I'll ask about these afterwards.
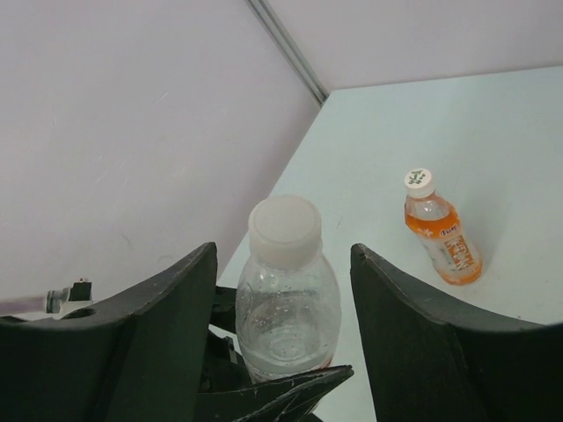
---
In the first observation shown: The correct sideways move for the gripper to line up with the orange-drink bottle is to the right.
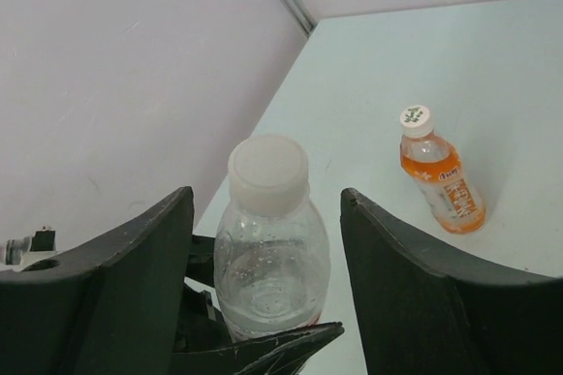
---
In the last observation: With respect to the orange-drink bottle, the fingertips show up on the left side of the frame.
